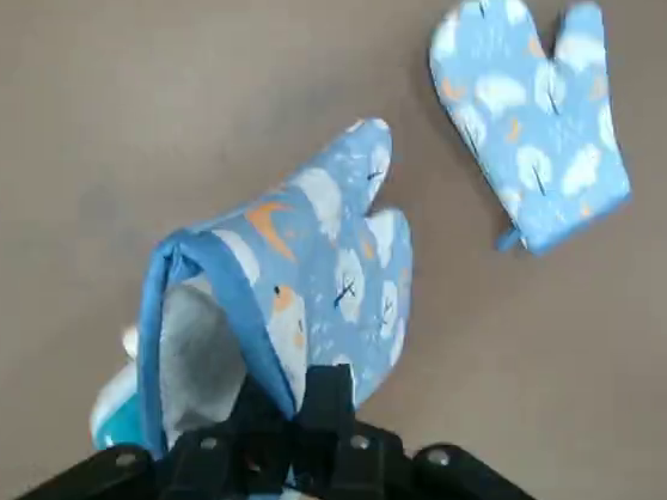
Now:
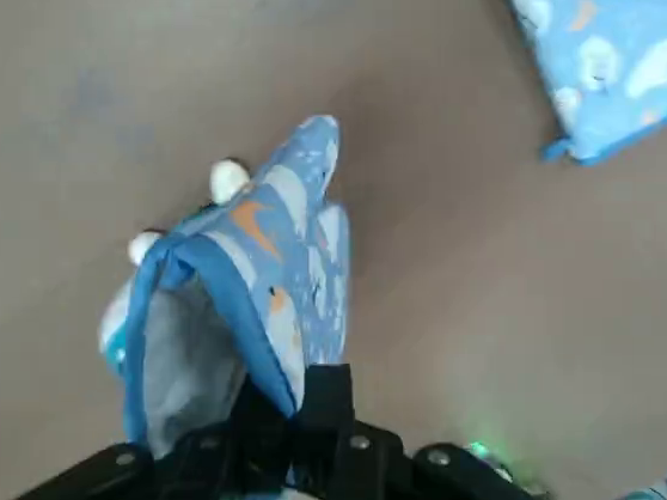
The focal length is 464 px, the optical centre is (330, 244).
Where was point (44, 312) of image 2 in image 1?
[38, 402]
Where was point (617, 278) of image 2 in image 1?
[582, 355]
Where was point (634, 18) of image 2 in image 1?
[558, 131]
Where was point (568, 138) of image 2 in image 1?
[518, 230]
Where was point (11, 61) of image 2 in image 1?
[28, 180]
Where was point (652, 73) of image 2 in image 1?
[581, 175]
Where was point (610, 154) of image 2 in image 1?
[558, 243]
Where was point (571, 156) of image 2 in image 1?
[523, 247]
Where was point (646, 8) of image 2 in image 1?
[567, 123]
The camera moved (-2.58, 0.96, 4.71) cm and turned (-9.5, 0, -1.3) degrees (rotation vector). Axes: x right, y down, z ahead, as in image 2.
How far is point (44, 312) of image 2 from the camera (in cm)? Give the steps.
Same point in image 1: (38, 402)
Lens distortion: small
With the camera's turn undone = (38, 402) rotated by (9.5, 0, 1.3) degrees = (47, 314)
Disparity in x = 47 - 44 = 3 px, too small to triangulate
Depth by eye ~ 46.3 cm
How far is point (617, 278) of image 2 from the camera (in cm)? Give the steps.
Same point in image 1: (582, 355)
Lens distortion: small
With the camera's turn undone = (582, 355) rotated by (9.5, 0, 1.3) degrees = (574, 282)
Disparity in x = 574 - 617 = -43 px
Pixels from centre = 574 - 330 = 244 px
Depth = (focal length * move right - pixels from centre * move ahead) / disparity = (464 * (-2.58) - 244 * 4.71) / (-43) = (-1197.12 - 1149.24) / (-43) = -2346.36 / (-43) = 54.6 cm
